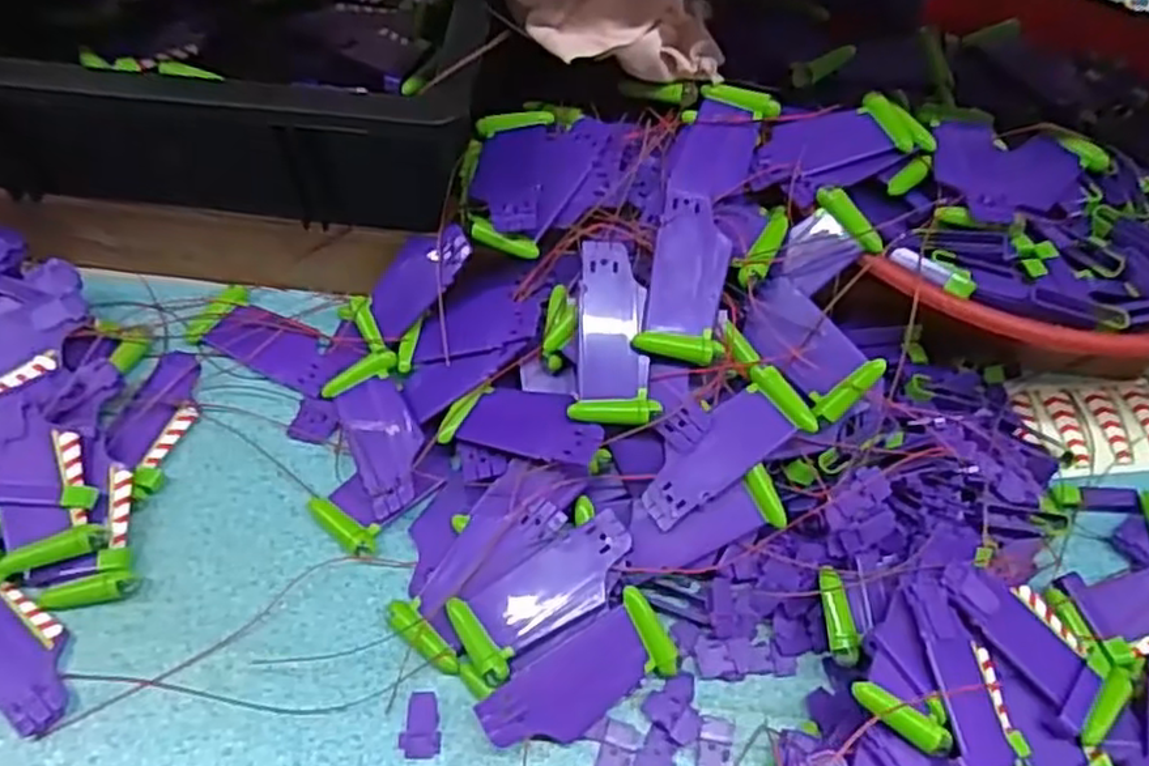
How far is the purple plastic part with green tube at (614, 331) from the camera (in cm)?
40.0
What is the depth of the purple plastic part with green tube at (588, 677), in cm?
36.9
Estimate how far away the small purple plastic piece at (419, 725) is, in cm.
36.5
